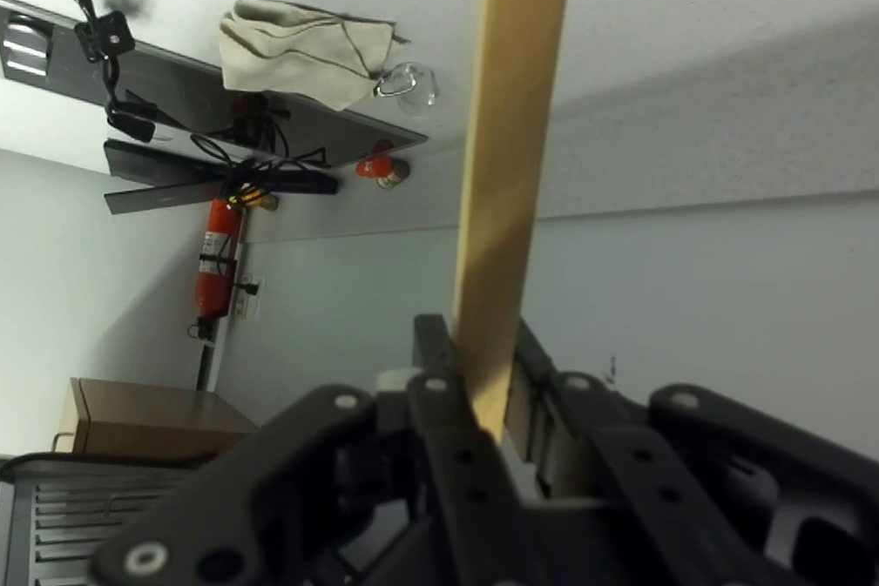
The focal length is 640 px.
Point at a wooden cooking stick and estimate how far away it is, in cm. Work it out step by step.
Position in the image: (490, 313)
Opposite edges: (461, 192), (536, 200)
Size in pixels = √((536 - 461)² + (200 - 192)²) = 75 px
Real size ≈ 1.5 cm
Depth = focal length × real size / size in pixels = 640 × 1.5 / 75 = 12.8 cm
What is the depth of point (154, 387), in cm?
165.1
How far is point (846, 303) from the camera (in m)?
0.415
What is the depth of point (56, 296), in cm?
163.6
